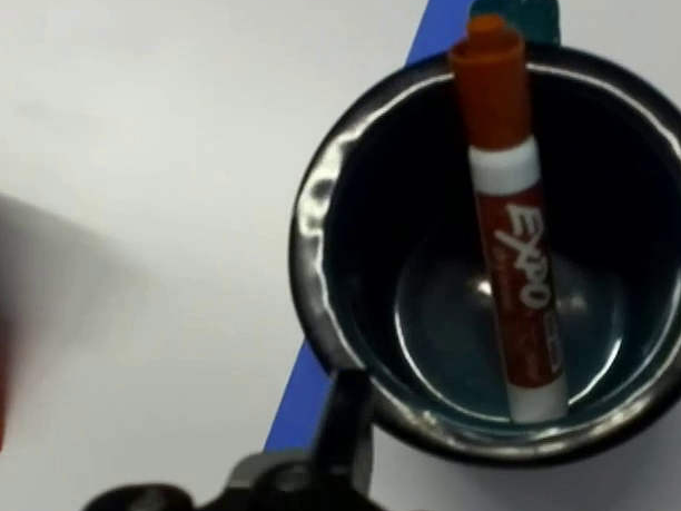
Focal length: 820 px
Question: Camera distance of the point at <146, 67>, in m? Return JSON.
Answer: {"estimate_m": 0.328}

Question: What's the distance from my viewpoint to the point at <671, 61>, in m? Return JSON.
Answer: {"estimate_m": 0.286}

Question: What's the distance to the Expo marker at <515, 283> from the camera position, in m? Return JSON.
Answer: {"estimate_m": 0.212}

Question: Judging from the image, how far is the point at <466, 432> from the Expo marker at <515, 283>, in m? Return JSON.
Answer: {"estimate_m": 0.048}

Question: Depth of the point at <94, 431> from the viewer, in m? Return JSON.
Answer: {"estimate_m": 0.295}

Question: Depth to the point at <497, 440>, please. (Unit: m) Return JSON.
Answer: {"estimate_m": 0.179}

